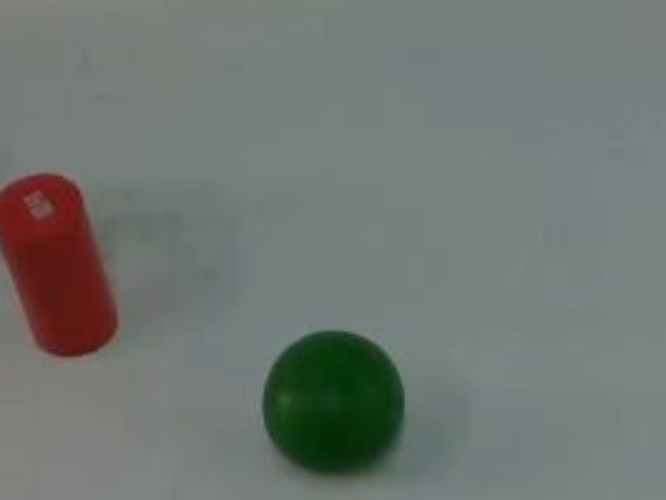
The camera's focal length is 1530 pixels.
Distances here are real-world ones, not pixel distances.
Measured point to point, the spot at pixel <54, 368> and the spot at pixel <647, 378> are 19.6 cm apart.
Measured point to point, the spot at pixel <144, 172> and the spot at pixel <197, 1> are 10.3 cm apart.
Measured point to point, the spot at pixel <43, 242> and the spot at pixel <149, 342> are 6.1 cm apart.
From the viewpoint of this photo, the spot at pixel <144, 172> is 57.6 cm away.
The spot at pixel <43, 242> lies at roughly 47.5 cm from the camera.
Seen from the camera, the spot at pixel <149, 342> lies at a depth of 51.7 cm.
